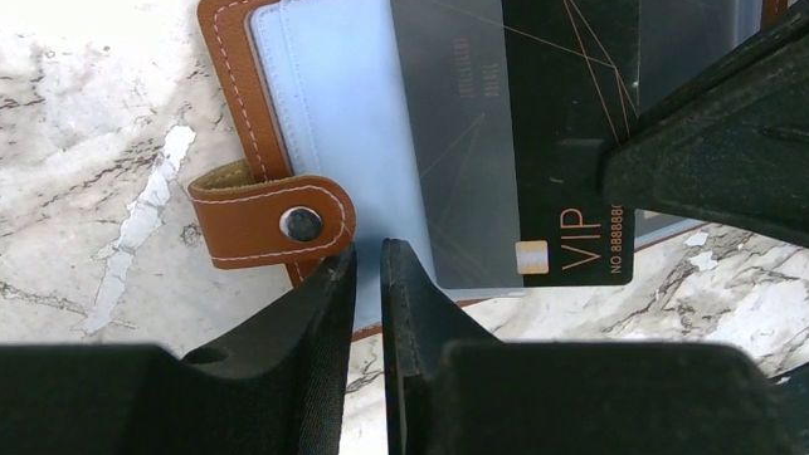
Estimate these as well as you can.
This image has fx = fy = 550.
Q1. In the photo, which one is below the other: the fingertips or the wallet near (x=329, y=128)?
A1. The fingertips.

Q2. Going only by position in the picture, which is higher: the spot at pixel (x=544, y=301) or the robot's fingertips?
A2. The robot's fingertips.

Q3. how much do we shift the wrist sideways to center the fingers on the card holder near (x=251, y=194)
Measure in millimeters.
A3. Left 25 mm.

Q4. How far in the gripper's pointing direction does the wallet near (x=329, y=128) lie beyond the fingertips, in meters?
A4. Around 0.014 m.

